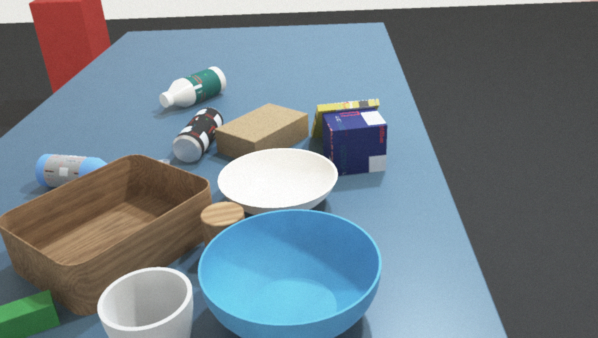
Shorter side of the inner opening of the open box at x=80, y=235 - 6.9 in
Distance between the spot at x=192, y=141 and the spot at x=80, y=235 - 9.6 in
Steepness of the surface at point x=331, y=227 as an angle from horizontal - 80 deg
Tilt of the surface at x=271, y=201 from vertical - 90 deg
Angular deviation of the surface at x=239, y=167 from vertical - 29 deg
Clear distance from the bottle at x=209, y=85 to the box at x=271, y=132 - 7.5 in
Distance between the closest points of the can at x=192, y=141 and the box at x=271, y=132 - 0.4 in
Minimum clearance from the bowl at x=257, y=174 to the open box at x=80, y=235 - 0.7 in
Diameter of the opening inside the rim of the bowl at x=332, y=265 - 7.5 in
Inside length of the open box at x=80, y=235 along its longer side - 8.6 in
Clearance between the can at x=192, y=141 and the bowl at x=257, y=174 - 4.1 in
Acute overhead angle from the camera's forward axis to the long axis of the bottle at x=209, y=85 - 40 deg
